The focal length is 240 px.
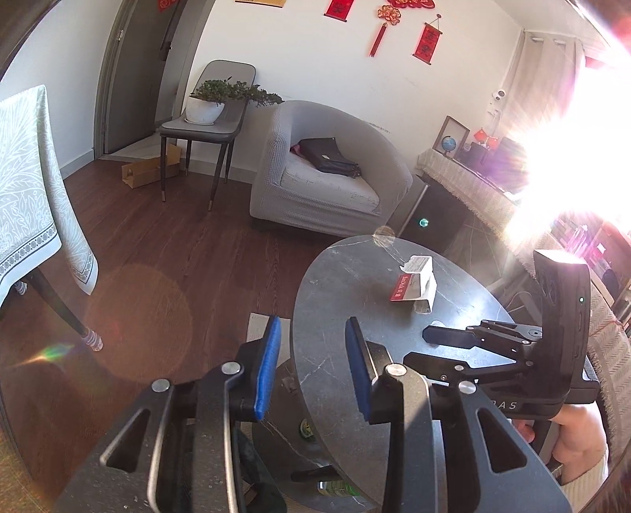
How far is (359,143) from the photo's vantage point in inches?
50.65

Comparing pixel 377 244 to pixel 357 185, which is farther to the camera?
pixel 357 185

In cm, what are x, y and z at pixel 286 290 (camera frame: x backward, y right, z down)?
(-97.3, -11.0, 11.7)

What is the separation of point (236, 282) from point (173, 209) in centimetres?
60.8

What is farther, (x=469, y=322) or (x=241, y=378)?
(x=469, y=322)

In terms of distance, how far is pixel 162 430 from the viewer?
0.160ft

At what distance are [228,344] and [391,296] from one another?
591 mm

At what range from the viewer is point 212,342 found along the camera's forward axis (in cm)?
69.5

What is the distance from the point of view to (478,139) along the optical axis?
4.496ft

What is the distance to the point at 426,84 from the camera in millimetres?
1183

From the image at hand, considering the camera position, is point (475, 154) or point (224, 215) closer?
point (224, 215)

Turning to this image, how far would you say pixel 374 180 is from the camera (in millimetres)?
1181

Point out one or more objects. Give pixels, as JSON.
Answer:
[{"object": "green bottle", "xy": [335, 489]}]

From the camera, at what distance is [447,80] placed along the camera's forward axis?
1138mm

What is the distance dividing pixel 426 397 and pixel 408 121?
176.1cm

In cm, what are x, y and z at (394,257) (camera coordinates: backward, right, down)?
(-39.5, 13.7, -0.8)

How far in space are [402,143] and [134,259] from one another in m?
1.730

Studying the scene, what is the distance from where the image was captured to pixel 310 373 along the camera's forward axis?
0.192 m
